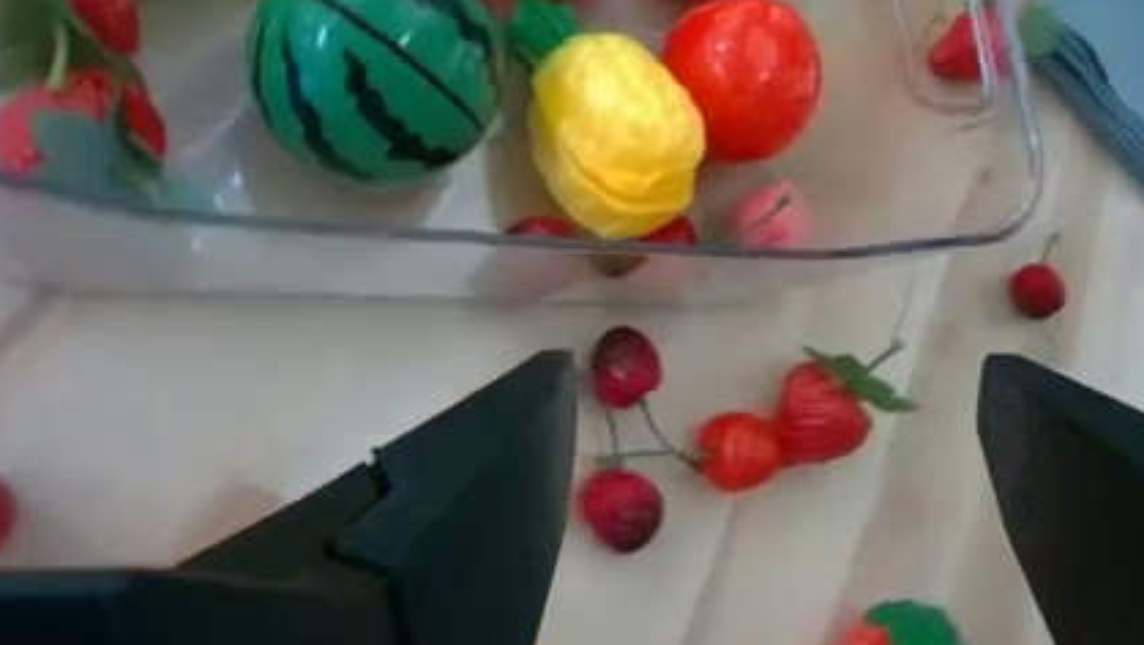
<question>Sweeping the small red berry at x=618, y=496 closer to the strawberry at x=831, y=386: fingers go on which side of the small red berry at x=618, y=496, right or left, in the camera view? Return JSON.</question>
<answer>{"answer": "left"}</answer>
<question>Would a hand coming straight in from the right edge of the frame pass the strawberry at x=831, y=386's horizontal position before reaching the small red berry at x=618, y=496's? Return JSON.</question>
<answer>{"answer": "yes"}</answer>
